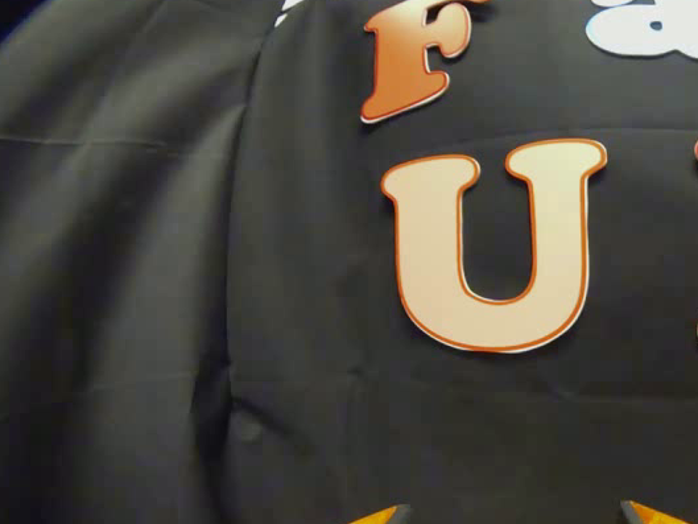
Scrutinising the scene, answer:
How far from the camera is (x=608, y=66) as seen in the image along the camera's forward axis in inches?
18.98

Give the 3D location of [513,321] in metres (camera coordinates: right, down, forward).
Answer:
(0.220, 0.089, 0.530)

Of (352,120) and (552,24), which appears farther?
(352,120)

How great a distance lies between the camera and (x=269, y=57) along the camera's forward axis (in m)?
0.819

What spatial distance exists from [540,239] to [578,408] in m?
0.266

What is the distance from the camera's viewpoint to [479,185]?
591mm

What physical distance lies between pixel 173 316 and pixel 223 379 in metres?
0.149

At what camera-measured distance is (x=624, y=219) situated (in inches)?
17.45

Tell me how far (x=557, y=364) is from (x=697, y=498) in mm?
307

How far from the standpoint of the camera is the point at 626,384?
42.0 cm

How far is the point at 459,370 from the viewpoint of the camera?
576 mm

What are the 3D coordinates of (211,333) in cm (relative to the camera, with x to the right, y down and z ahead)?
(-24.0, 12.0, 68.9)

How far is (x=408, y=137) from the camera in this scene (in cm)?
69.0

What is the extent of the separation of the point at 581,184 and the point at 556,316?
8.07 inches

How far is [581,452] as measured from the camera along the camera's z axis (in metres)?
0.449

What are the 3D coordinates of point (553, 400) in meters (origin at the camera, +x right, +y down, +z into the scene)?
(0.265, 0.209, 0.482)

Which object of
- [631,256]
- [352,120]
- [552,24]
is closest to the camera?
[631,256]

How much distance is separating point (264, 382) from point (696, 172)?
2.415ft

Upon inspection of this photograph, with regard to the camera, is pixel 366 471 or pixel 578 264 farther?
pixel 366 471

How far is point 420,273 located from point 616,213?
0.303 m

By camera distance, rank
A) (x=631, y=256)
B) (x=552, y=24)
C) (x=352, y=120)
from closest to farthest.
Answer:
(x=631, y=256), (x=552, y=24), (x=352, y=120)

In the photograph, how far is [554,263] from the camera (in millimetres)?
500

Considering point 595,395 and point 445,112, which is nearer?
point 595,395
